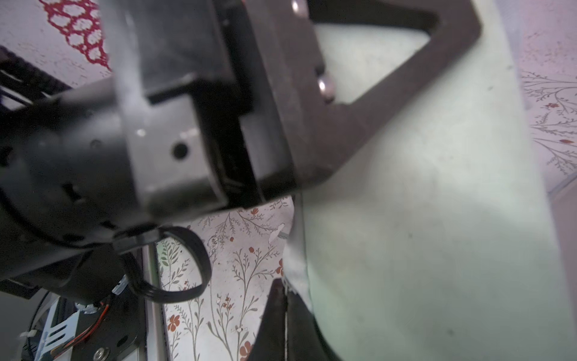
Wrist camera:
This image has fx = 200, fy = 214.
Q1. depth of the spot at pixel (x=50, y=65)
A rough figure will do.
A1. 14 in

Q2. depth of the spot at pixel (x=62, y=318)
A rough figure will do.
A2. 10 in

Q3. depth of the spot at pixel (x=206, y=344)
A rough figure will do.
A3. 8 in

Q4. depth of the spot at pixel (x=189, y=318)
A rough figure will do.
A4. 9 in

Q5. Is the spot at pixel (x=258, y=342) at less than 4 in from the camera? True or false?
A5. true

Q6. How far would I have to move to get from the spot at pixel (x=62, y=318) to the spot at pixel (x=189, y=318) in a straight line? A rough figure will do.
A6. 7 in

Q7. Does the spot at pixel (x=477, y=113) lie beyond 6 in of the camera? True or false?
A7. false

